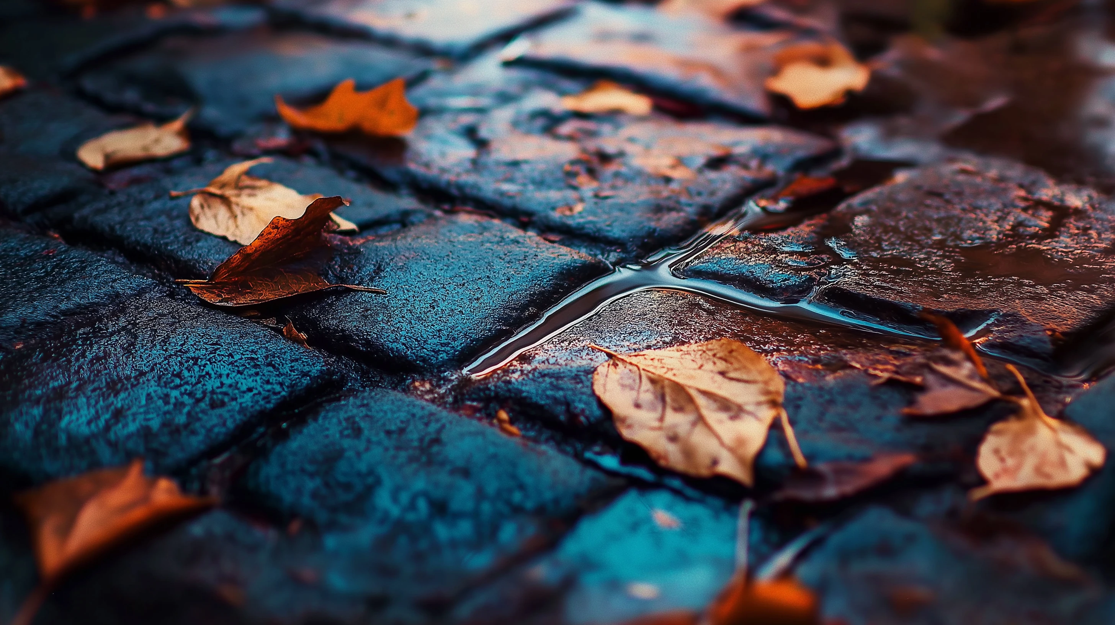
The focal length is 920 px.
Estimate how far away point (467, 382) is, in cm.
26.0
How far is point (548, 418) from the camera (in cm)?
24.8
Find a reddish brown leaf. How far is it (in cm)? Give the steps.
Position in the image: (277, 261)
Edge pixels: (205, 299), (344, 201)
Apparent size = √((344 - 205)² + (299 - 201)²) = 170 px
True size ≈ 5.3 cm
Depth = focal length · true size / apparent size = 920 · 5.3 / 170 = 28.7 cm
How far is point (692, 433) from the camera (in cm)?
23.3
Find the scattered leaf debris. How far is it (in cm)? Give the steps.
Position in the image: (696, 405)
Edge pixels: (593, 381), (792, 430)
Apparent size = √((792 - 593)² + (430 - 381)²) = 205 px
True size ≈ 5.4 cm
Depth = focal length · true size / apparent size = 920 · 5.4 / 205 = 24.2 cm
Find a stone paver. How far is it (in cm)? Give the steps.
Position in the image: (240, 76)
Edge pixels: (82, 89), (427, 62)
Apparent size = √((427 - 82)² + (89 - 62)²) = 346 px
True size ≈ 16.6 cm
Depth = focal length · true size / apparent size = 920 · 16.6 / 346 = 44.1 cm
